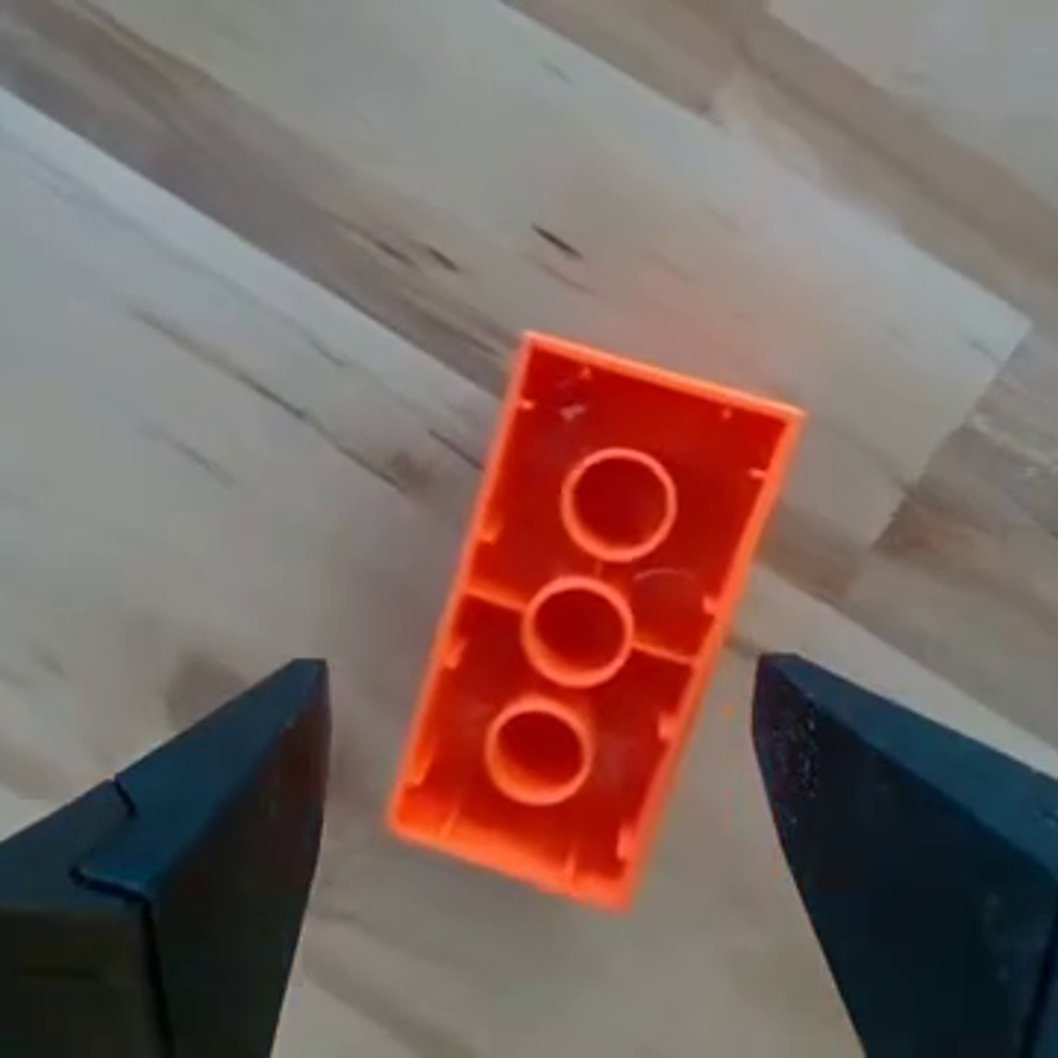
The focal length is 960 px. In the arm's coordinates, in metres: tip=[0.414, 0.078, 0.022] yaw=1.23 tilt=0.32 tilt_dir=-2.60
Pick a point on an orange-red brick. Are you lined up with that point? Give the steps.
Orange-red brick: pixel (598, 662)
Spot straight below the gripper: (557, 683)
Error right in the image ≈ 0.004 m
Error up in the image ≈ 0.003 m
Image right, in the arm's axes = (cos(yaw), sin(yaw)) = (cos(1.23), sin(1.23)) = (0.334, 0.942)
Image up, in the arm's axes = (-sin(yaw), cos(yaw)) = (-0.942, 0.334)
Move = error right × image right + error up × image up = 0.004 × (0.334, 0.942) + 0.003 × (-0.942, 0.334) = (-0.001, 0.005) m
Goal = tip + move = (0.414, 0.078) + (-0.001, 0.005) = (0.413, 0.083) m
Length of the move = √((-0.001)² + 0.005²) = 0.005 m
Lined up (within 0.02 m)? 0.005 < 0.02, so yes
